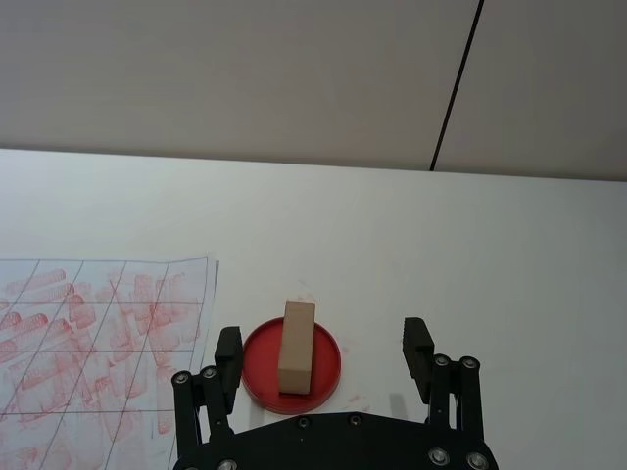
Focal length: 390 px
Q: In this picture, how far from the camera is point [197, 250]? A rough figure will do.
A: 12 inches.
Q: What's the straight distance from point [354, 75] over to the stamp @ [296, 345]? A rough figure will do.
A: 10 inches.
Q: Find out if the stamp @ [296, 345] is farther than 20 inches from the camera
Reply YES or NO.
A: NO.
Q: Which object has the greater depth, point [306, 288] or point [380, 167]?
A: Point [380, 167].
Q: In this image, which is closer: point [490, 393] or point [319, 264]?
A: Point [490, 393].
Q: What's the straight distance from point [227, 52] over to point [306, 288]? A rough figure will do.
A: 8 inches.
Q: How far apart, point to point, are point [197, 250] and point [380, 167]? A rough figure will do.
A: 8 inches.
Q: Is the camera more than 20 inches away from point [354, 75]? Reply YES or NO.
A: NO.
